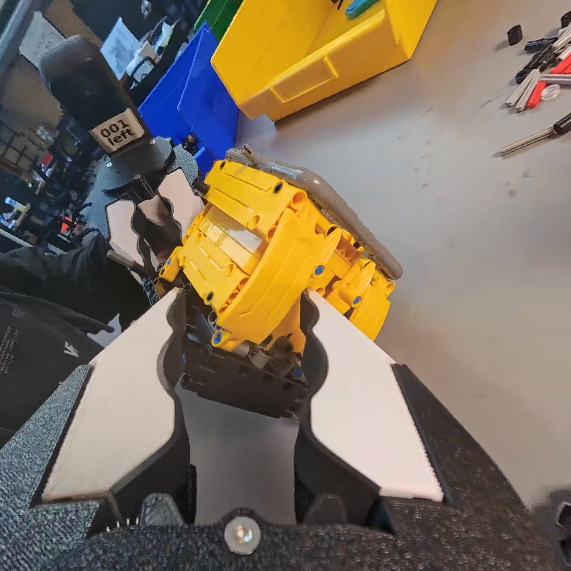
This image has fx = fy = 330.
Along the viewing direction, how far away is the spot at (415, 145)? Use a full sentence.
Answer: In camera coordinates, the spot at (415, 145) has a depth of 10.8 in.
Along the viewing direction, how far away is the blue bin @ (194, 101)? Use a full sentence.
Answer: In camera coordinates, the blue bin @ (194, 101) has a depth of 17.7 in.
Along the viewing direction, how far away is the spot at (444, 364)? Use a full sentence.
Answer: In camera coordinates, the spot at (444, 364) has a depth of 6.9 in.
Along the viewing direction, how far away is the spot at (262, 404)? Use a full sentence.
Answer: In camera coordinates, the spot at (262, 404) has a depth of 6.6 in.
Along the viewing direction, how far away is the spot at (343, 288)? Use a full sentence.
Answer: In camera coordinates, the spot at (343, 288) has a depth of 6.5 in.
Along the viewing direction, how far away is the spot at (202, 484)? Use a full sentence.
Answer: In camera coordinates, the spot at (202, 484) has a depth of 8.9 in.
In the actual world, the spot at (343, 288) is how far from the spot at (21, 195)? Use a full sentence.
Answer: Measured point to point, the spot at (343, 288) and the spot at (21, 195) are 217.6 in apart.
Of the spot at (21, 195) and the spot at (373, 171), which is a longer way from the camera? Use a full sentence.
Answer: Comparing the spot at (21, 195) with the spot at (373, 171), the object at greater depth is the spot at (21, 195).
